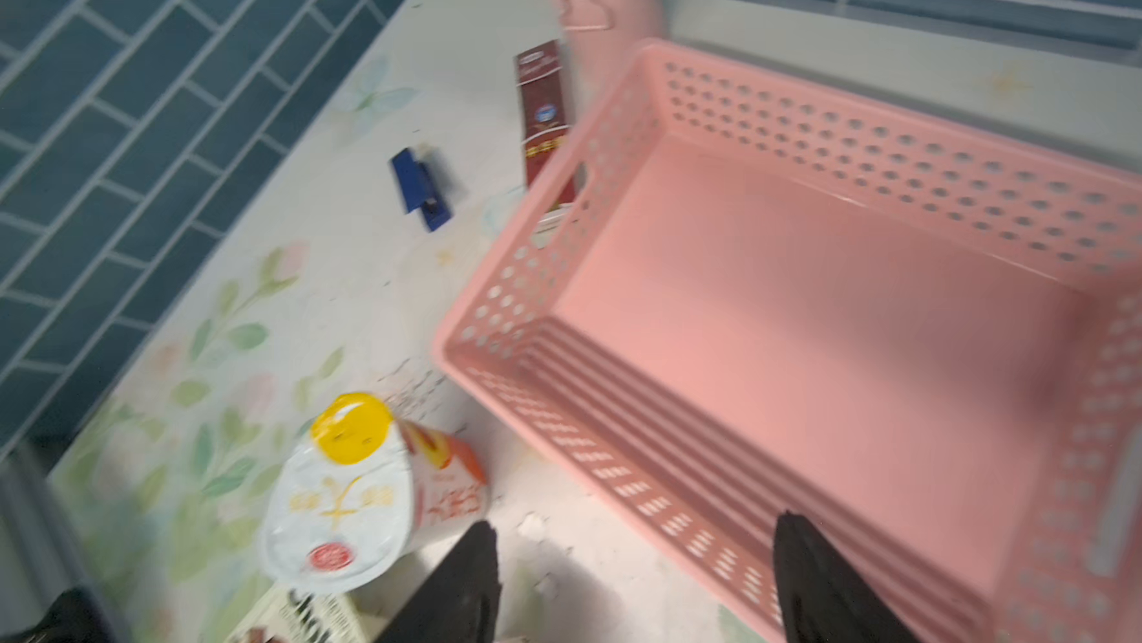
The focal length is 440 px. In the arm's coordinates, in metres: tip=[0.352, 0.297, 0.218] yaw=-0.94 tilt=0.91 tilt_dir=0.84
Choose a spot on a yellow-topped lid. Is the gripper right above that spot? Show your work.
Yellow-topped lid: pixel (351, 427)
Going straight down, the gripper lands at: (709, 508)
Error right in the picture ≈ -0.189 m
Error up in the picture ≈ 0.038 m
Picture right, in the arm's axes = (cos(yaw), sin(yaw)) = (cos(-0.94), sin(-0.94)) = (0.590, -0.808)
Picture up, in the arm's axes = (-sin(yaw), cos(yaw)) = (0.808, 0.590)
Move = error right × picture right + error up × picture up = -0.189 × (0.590, -0.808) + 0.038 × (0.808, 0.590) = (-0.081, 0.175) m
Goal = tip + move = (0.352, 0.297) + (-0.081, 0.175) = (0.271, 0.472) m
Length of the move = √((-0.081)² + 0.175²) = 0.193 m
Lined up (within 0.02 m)? 0.193 ≥ 0.02, so no
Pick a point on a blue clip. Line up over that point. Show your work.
Blue clip: pixel (415, 182)
Going straight down, the gripper lands at: (709, 508)
Error right in the picture ≈ -0.253 m
Error up in the picture ≈ 0.254 m
Picture right, in the arm's axes = (cos(yaw), sin(yaw)) = (cos(-0.94), sin(-0.94)) = (0.590, -0.808)
Picture up, in the arm's axes = (-sin(yaw), cos(yaw)) = (0.808, 0.590)
Move = error right × picture right + error up × picture up = -0.253 × (0.590, -0.808) + 0.254 × (0.808, 0.590) = (0.056, 0.354) m
Goal = tip + move = (0.352, 0.297) + (0.056, 0.354) = (0.408, 0.651) m
Length of the move = √(0.056² + 0.354²) = 0.358 m
Lined up before moving (within 0.02 m)? 0.358 ≥ 0.02, so no
